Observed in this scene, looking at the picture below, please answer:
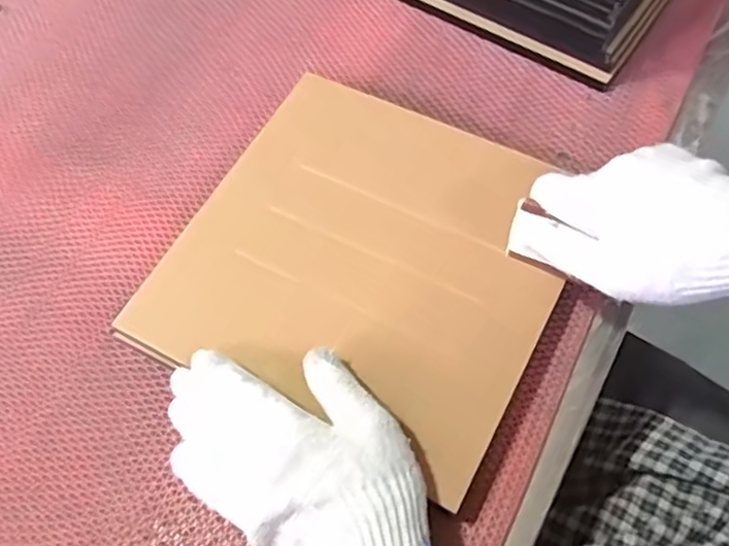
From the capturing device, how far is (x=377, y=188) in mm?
479

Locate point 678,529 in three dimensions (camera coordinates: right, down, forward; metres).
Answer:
(0.210, 0.171, 0.452)

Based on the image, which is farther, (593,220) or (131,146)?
(131,146)

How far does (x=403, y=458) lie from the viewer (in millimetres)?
365

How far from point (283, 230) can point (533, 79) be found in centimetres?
24.1

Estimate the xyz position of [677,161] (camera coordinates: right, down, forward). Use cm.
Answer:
(17.6, -6.3, 37.9)

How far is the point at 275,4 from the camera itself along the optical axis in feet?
1.986

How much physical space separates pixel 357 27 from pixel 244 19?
100 millimetres

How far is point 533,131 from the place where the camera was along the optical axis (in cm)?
52.6

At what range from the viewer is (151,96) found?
0.560 m

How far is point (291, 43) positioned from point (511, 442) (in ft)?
1.236

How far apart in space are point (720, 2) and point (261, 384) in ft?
1.576

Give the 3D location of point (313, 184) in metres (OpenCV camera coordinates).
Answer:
(-0.036, -0.062, 0.483)

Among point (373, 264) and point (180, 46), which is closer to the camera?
point (373, 264)

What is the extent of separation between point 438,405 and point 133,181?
0.961ft

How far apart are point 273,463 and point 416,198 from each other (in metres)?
0.205

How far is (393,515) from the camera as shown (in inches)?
13.64

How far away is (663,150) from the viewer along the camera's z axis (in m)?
0.387

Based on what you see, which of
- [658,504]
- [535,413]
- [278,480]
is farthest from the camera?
[658,504]

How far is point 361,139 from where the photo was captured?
1.612ft

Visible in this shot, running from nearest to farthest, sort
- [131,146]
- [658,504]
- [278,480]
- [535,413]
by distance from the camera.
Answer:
[278,480]
[535,413]
[658,504]
[131,146]

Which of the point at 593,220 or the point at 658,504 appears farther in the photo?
the point at 658,504

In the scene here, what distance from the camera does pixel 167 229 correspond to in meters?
0.517
